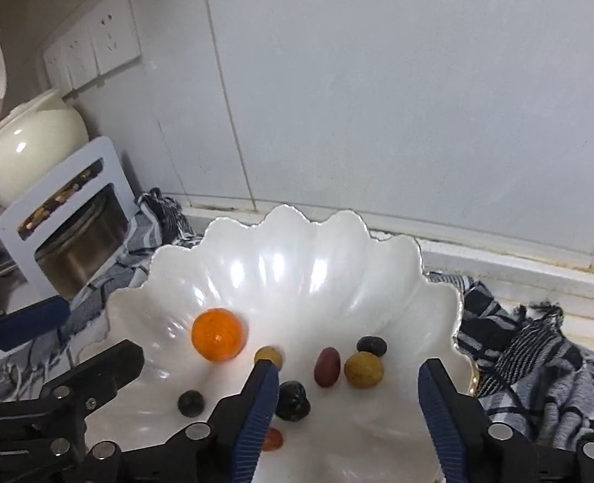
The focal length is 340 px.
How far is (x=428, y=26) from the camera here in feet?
0.59

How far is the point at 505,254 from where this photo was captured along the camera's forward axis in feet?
0.83

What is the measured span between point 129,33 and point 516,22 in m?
0.35

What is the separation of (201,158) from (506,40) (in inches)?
12.19

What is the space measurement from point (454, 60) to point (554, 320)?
0.691ft

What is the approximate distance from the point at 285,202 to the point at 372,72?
0.524ft

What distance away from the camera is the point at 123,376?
4.90 inches

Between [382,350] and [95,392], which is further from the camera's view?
[382,350]

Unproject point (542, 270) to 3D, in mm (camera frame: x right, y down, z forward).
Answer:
(205, 20, 229)

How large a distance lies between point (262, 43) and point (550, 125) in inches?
8.89

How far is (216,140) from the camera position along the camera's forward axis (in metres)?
0.33

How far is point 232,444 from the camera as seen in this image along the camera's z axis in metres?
0.07

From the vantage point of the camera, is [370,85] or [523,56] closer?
[523,56]

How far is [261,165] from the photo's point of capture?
0.33m

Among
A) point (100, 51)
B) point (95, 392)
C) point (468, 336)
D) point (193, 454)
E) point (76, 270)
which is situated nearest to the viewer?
point (193, 454)

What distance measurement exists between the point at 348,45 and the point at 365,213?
150mm

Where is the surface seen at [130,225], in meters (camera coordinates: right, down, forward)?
(-0.218, -0.025, 0.402)

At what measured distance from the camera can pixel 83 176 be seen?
35.4cm

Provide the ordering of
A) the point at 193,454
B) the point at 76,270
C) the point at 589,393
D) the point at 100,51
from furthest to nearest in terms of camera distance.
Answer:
1. the point at 76,270
2. the point at 100,51
3. the point at 589,393
4. the point at 193,454

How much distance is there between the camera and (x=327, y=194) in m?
0.31

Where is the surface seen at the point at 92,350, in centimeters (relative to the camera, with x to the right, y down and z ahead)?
(-16.8, 8.0, 22.5)

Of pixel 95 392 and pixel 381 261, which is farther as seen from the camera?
pixel 381 261

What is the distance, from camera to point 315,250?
0.30 metres
